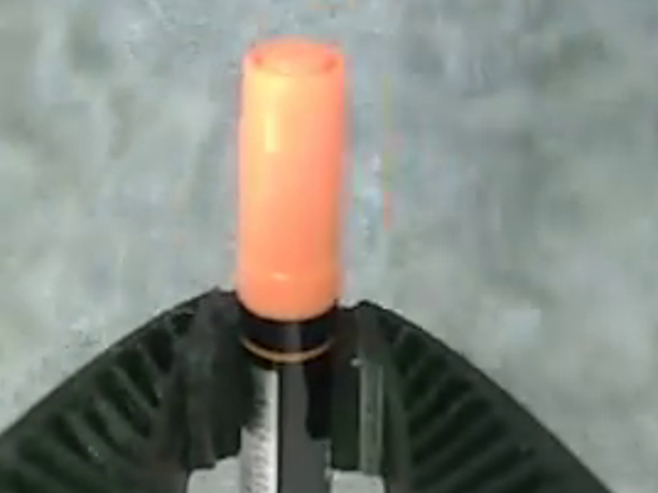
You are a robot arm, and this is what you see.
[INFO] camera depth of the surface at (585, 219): 6.5 inches
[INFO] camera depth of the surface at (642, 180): 6.3 inches
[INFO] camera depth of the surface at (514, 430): 4.3 inches
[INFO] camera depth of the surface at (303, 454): 5.1 inches
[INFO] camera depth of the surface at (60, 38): 6.0 inches
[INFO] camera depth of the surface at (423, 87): 6.1 inches
